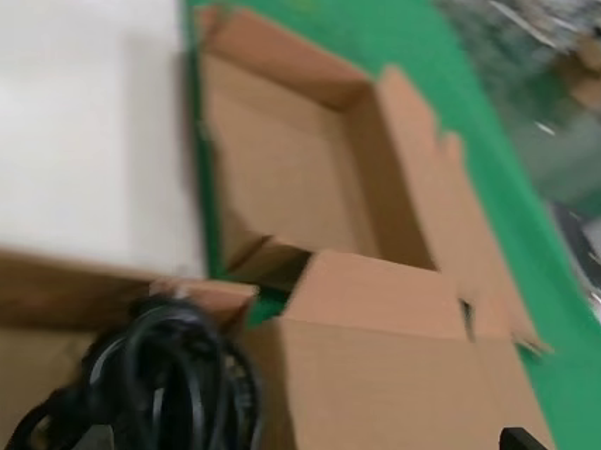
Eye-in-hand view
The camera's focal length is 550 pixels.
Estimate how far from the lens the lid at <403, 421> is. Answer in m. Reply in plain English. 0.343 m.
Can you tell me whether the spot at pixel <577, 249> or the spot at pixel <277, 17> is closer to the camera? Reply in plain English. The spot at pixel <277, 17>.
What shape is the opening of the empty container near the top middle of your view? Roughly rectangular
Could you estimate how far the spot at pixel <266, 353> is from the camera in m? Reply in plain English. It's 0.324 m away.
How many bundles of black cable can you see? One
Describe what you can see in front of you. A blurry view shows open brown cardboard boxes on a green surface, with a bundle of black cables in the box at the lower left, an empty box further back and a white area at the upper left.
